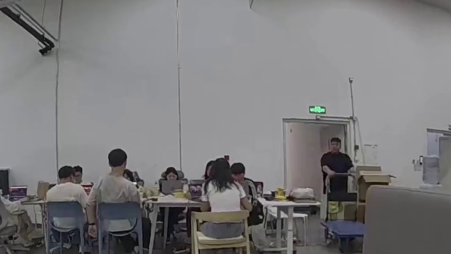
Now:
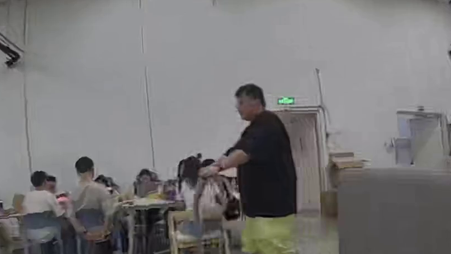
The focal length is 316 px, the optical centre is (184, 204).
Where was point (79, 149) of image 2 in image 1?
[111, 141]
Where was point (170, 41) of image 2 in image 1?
[205, 41]
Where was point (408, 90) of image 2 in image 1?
[439, 108]
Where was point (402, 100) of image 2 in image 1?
[433, 118]
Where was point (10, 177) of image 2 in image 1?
[37, 163]
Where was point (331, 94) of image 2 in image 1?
[363, 106]
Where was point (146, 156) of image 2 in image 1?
[174, 154]
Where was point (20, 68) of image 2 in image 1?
[54, 56]
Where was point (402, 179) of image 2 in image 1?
[432, 202]
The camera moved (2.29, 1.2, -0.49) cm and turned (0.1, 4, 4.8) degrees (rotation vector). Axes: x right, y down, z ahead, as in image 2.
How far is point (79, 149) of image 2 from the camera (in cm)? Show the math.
Same point in image 1: (111, 141)
Lens distortion: too large to triangulate
Estimated depth ≈ 595.1 cm
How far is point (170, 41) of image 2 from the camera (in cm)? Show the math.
Same point in image 1: (205, 41)
Lens distortion: too large to triangulate
Estimated depth ≈ 582.3 cm
